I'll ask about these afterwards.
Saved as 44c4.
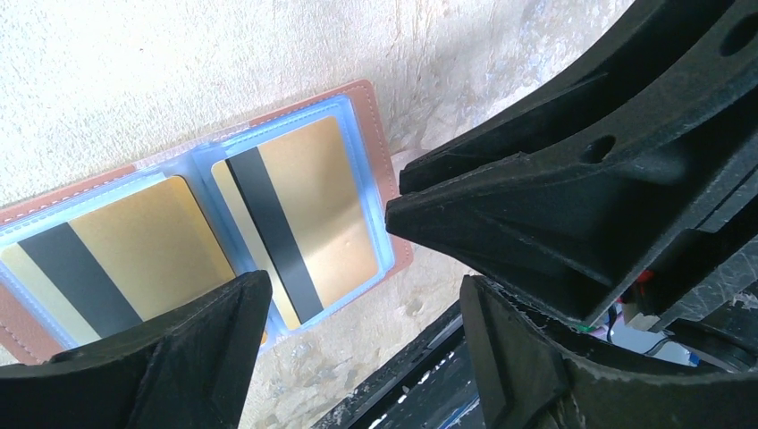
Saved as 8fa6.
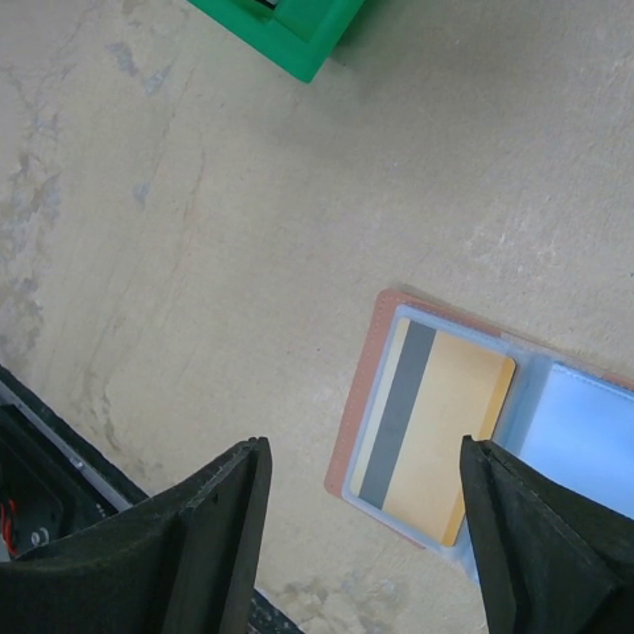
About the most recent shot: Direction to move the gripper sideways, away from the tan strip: left.
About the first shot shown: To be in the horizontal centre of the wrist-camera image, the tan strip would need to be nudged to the right.
